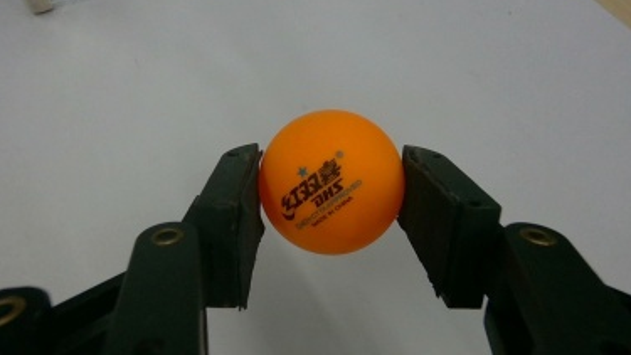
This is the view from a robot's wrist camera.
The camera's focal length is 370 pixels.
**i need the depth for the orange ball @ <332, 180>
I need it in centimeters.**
About 7.3 cm.

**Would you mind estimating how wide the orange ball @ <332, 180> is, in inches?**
I'd say 1.3 in.

